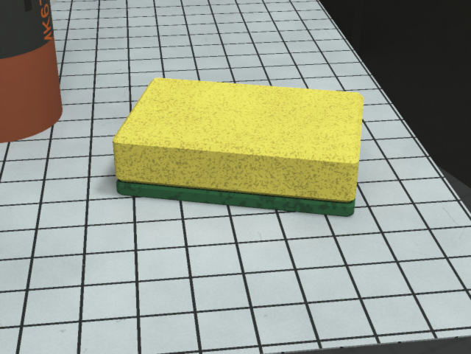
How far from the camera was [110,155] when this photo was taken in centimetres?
34.9

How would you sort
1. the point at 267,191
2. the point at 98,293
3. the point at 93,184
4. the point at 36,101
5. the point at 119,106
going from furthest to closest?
the point at 119,106 > the point at 36,101 > the point at 93,184 > the point at 267,191 > the point at 98,293

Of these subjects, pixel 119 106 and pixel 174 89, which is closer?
pixel 174 89

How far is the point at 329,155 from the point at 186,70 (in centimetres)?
15.9

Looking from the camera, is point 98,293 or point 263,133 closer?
point 98,293

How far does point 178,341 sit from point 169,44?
0.26m

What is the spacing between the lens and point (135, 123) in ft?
1.04

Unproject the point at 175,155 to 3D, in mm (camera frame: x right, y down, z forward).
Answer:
(-23, -8, 305)

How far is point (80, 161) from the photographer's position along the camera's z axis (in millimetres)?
344

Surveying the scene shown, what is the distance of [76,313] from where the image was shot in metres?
0.26

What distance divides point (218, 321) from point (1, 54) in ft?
0.53

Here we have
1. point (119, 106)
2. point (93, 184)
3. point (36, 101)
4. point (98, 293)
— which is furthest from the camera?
point (119, 106)

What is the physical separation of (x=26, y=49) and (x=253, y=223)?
0.13m

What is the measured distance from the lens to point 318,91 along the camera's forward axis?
13.57 inches

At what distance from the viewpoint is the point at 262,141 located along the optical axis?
304mm

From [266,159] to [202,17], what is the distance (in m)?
0.23

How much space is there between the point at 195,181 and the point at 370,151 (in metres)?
0.09

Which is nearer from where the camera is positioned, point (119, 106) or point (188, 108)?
point (188, 108)

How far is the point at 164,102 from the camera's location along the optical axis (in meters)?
0.33

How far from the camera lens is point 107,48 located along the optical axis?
46.1 cm

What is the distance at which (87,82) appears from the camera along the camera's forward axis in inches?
16.44

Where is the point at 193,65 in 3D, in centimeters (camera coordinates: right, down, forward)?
(-2.3, -6.2, 44.0)

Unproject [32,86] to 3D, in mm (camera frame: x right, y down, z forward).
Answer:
(-92, -41, 355)
